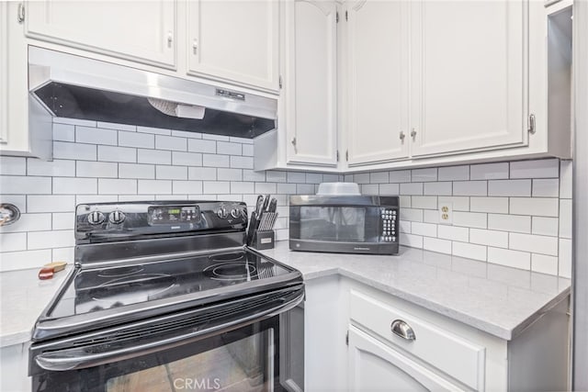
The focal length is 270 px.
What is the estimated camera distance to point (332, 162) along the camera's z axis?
1.56m

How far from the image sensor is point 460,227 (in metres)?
1.33

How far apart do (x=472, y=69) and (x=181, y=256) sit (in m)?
1.45

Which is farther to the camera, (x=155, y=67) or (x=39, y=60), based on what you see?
(x=155, y=67)

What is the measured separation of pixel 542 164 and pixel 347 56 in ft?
3.52

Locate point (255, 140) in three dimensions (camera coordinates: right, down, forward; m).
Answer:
(-0.23, -0.34, 1.62)

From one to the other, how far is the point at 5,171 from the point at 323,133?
1412 mm

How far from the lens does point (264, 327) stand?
91 centimetres

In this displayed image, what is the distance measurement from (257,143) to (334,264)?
0.84 m

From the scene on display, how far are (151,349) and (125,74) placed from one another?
0.92m

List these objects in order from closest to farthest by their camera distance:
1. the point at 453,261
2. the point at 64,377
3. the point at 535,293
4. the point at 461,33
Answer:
1. the point at 64,377
2. the point at 535,293
3. the point at 461,33
4. the point at 453,261

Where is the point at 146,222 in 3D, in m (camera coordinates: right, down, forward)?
(-0.66, 0.12, 1.20)

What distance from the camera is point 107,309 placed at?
703 mm

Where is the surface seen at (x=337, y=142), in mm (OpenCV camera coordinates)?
(256, -313, 1580)

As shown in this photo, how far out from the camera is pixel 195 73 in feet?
3.75

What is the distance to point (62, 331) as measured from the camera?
626mm

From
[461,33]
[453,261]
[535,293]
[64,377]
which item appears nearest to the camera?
[64,377]

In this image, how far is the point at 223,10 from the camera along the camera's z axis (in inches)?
47.9

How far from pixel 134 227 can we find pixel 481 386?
1.33 metres

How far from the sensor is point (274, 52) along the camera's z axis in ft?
4.43

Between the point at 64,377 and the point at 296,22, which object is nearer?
the point at 64,377

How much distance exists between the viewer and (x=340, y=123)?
158cm

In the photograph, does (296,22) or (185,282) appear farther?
(296,22)
